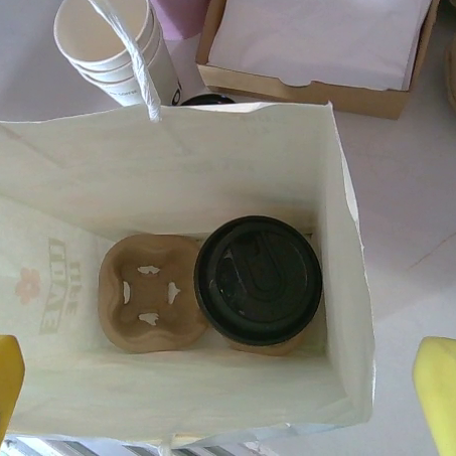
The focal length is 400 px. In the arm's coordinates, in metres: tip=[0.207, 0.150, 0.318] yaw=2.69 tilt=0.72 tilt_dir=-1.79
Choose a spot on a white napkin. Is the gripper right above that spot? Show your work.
White napkin: pixel (340, 28)
Where the gripper would land: (267, 325)
Offset right in the image: about 0.074 m
Offset up in the image: about 0.290 m
Image right, in the arm's axes = (cos(yaw), sin(yaw)) = (cos(2.69), sin(2.69)) = (-0.900, 0.436)
Image up, in the arm's axes = (-sin(yaw), cos(yaw)) = (-0.436, -0.900)
Move = offset right * image right + offset up * image up = 0.074 * (-0.900, 0.436) + 0.290 * (-0.436, -0.900) = (-0.193, -0.229) m
Goal = tip + move = (0.207, 0.150) + (-0.193, -0.229) = (0.014, -0.079) m
Distance to move = sqrt((-0.193)^2 + (-0.229)^2) = 0.299 m
Lined up (within 0.02 m)? 0.299 >= 0.02, so no
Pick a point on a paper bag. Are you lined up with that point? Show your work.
Paper bag: pixel (9, 211)
Where the gripper would land: (267, 325)
Offset right in the image: about -0.167 m
Offset up in the image: about 0.071 m
Image right, in the arm's axes = (cos(yaw), sin(yaw)) = (cos(2.69), sin(2.69)) = (-0.900, 0.436)
Image up, in the arm's axes = (-sin(yaw), cos(yaw)) = (-0.436, -0.900)
Move = offset right * image right + offset up * image up = -0.167 * (-0.900, 0.436) + 0.071 * (-0.436, -0.900) = (0.119, -0.137) m
Goal = tip + move = (0.207, 0.150) + (0.119, -0.137) = (0.326, 0.013) m
Distance to move = sqrt(0.119^2 + (-0.137)^2) = 0.181 m
Lined up (within 0.02 m)? 0.181 >= 0.02, so no
